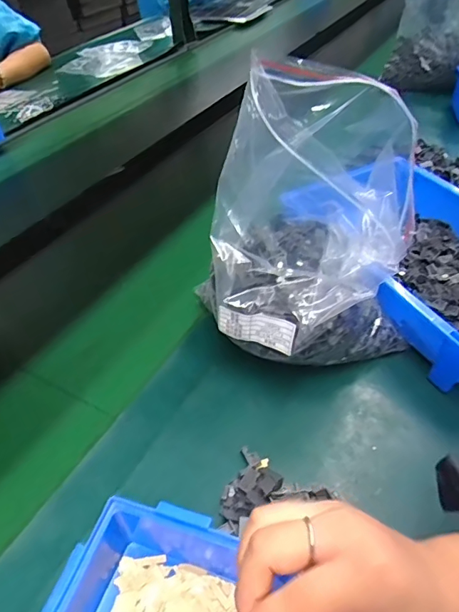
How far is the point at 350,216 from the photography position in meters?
0.452

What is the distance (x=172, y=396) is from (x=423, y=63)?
0.961 metres

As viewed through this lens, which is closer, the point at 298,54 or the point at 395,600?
the point at 395,600

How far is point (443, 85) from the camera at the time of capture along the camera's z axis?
1018 millimetres

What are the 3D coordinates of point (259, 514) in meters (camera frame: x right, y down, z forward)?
(0.015, 0.109, 0.241)

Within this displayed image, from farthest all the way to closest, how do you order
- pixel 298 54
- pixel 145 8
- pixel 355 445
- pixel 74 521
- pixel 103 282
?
pixel 145 8, pixel 298 54, pixel 103 282, pixel 355 445, pixel 74 521

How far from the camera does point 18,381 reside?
49.3cm

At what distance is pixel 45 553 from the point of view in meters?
0.356

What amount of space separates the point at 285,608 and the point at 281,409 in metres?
0.249

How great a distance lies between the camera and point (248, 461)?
0.400 metres

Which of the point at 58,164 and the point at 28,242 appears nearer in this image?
the point at 28,242

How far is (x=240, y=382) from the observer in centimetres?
47.4

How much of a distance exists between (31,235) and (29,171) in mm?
329

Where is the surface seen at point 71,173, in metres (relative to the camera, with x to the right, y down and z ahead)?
(-0.354, -0.296, 1.032)

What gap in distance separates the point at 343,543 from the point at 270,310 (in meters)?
0.218

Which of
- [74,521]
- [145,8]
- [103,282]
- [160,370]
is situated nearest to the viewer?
[74,521]

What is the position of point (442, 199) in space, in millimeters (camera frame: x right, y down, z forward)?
(277, -139, 600)

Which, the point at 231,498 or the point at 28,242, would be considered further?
the point at 28,242

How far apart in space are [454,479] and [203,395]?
23.9 centimetres

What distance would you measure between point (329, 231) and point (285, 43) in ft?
5.439

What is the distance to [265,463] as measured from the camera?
0.401 meters

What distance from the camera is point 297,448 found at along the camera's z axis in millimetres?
416

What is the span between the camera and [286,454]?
0.410m
